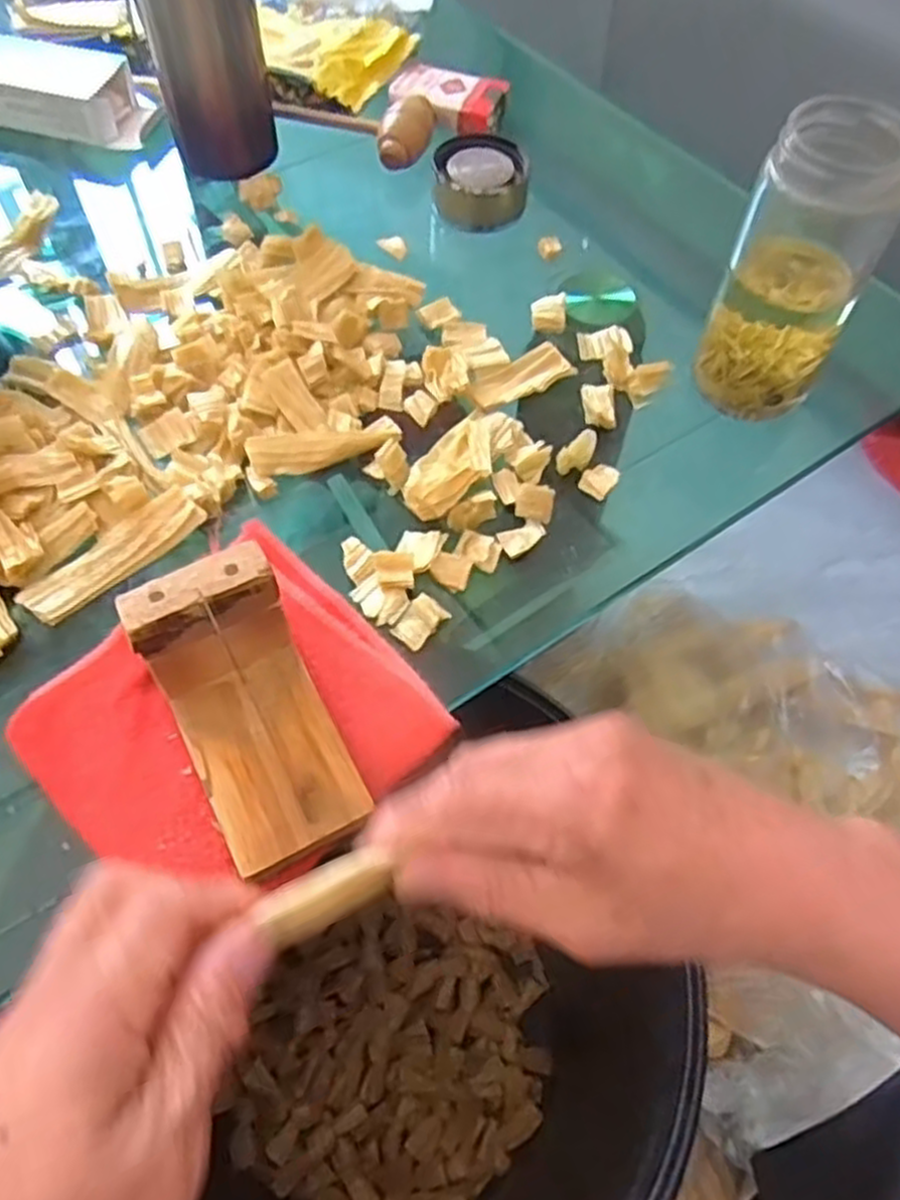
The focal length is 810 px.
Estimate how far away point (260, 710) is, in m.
0.299
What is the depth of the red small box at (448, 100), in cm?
63.4
